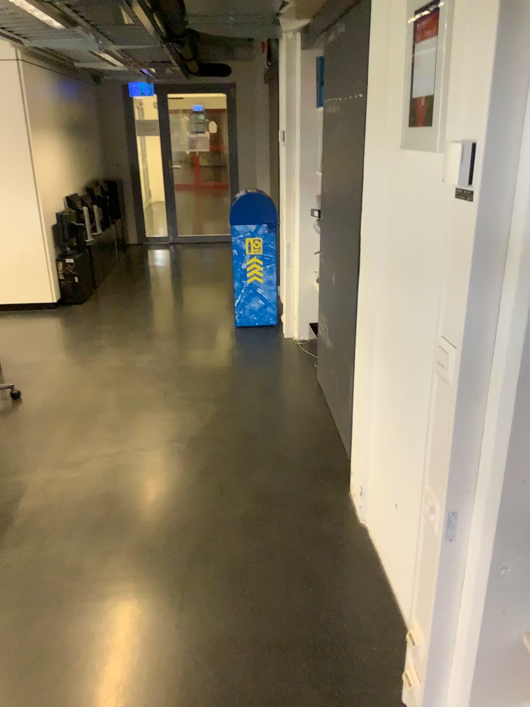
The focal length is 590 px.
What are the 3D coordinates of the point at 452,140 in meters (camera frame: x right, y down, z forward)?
(0.42, -0.46, 1.32)

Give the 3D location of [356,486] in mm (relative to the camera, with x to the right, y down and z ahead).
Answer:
(396, 602, 2516)

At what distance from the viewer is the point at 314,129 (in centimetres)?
404

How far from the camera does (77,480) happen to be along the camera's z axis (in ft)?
9.08

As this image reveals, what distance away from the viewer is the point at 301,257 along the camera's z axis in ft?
14.6

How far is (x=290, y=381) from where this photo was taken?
3.82 metres

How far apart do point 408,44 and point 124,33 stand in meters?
2.75

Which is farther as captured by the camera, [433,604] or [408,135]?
[408,135]

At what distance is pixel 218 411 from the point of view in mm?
3432

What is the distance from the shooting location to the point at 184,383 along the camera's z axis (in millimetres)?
3789

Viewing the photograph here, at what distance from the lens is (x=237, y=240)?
4633 millimetres

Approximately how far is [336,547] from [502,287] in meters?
1.51

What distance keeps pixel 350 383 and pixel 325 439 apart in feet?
1.78

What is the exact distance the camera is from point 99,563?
2240mm

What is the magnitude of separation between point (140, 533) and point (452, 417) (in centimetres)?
158

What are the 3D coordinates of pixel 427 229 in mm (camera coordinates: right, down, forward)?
(430, -305, 1537)

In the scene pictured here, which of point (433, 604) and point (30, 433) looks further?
point (30, 433)

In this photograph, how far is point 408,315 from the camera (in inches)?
68.6

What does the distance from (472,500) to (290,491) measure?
147cm

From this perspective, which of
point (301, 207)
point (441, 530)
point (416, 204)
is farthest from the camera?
point (301, 207)

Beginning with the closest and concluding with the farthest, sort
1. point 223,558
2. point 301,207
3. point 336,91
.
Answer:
point 223,558 < point 336,91 < point 301,207

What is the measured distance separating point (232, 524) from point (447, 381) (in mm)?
1468

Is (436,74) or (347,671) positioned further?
(347,671)
